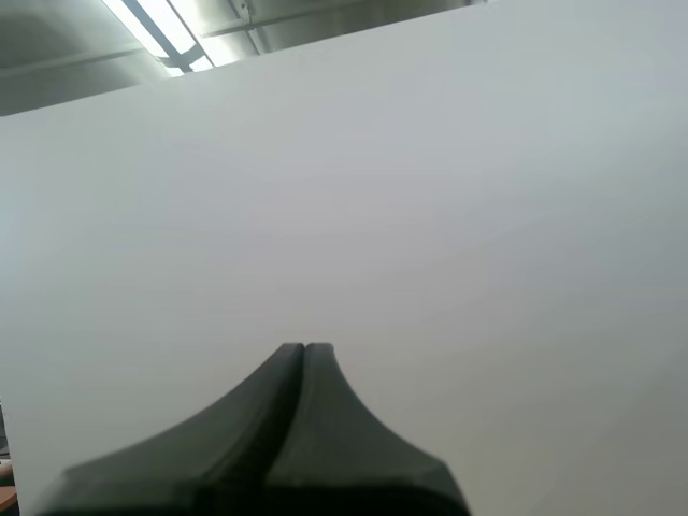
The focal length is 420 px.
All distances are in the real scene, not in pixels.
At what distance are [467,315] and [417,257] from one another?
0.089 meters

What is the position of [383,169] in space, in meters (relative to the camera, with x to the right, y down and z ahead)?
(0.039, -0.108, 0.516)

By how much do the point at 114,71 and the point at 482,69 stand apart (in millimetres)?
2023

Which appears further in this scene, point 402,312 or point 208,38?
point 208,38

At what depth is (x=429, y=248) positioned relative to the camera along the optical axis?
499 millimetres

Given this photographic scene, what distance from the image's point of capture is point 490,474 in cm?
47.8

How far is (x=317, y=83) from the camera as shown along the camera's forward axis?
0.537 m

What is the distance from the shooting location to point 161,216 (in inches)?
20.89

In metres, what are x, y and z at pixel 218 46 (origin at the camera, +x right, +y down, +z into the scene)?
(-0.630, -0.997, 1.966)

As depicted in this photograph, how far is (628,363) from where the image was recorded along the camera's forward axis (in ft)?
1.545

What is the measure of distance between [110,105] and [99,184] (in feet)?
0.357

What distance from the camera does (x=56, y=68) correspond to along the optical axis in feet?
6.111

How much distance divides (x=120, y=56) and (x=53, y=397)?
1.868m

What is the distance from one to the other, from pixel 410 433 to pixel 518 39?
504 millimetres

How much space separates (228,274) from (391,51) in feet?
1.164

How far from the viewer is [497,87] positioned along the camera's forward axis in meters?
0.518

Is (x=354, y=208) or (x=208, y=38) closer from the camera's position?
(x=354, y=208)

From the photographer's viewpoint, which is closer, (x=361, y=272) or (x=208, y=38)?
(x=361, y=272)

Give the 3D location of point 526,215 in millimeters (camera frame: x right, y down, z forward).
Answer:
(205, -49, 490)

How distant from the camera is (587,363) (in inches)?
18.68

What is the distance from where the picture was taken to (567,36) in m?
0.519
